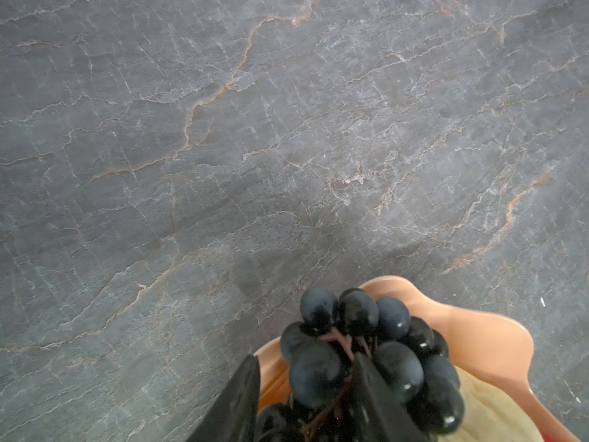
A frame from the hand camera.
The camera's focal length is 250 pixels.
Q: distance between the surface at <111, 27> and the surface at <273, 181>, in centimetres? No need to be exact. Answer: 20 cm
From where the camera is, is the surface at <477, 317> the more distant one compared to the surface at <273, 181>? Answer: No
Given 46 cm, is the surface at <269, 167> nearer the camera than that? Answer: Yes
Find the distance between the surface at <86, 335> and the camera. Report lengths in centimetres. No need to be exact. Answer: 19 cm
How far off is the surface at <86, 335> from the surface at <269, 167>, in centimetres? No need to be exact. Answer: 19 cm
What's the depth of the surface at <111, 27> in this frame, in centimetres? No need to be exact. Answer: 23 cm
